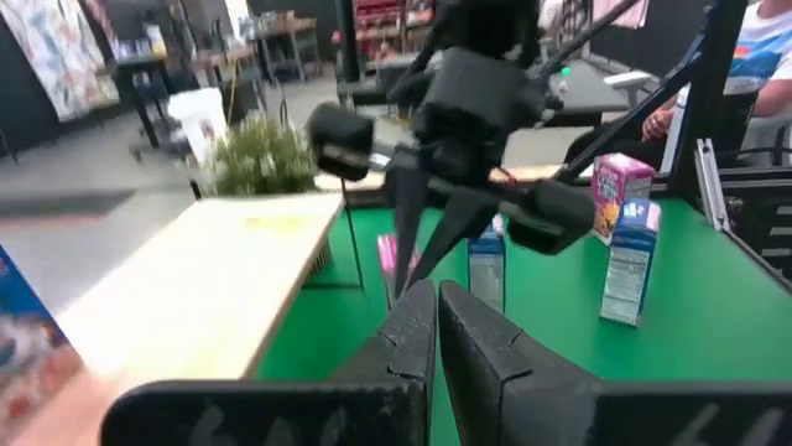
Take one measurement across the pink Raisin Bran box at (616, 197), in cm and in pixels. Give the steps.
Physical size ≈ 12.7 cm
Edge pixels: (606, 244), (626, 156)
Size in pixels = √((626 − 606)² + (244 − 156)²) = 90 px
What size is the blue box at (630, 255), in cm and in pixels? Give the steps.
Physical size ≈ 13.8 cm
Edge pixels: (617, 321), (642, 199)
Size in pixels = √((642 − 617)² + (321 − 199)²) = 125 px
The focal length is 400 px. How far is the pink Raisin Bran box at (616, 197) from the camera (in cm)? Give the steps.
Depth = focal length × physical size ÷ size in pixels = 400 × 12.7 ÷ 90 = 56.4 cm
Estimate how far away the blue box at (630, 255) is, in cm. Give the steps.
Depth = focal length × physical size ÷ size in pixels = 400 × 13.8 ÷ 125 = 44.2 cm
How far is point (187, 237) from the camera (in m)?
0.438
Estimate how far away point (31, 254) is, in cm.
243.0
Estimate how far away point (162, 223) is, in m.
2.623
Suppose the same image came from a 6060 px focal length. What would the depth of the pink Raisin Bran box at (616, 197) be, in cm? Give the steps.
Depth = focal length × physical size ÷ size in pixels = 6060 × 12.7 ÷ 90 = 855.1 cm
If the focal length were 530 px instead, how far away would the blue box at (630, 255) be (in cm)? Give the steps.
Depth = focal length × physical size ÷ size in pixels = 530 × 13.8 ÷ 125 = 58.5 cm
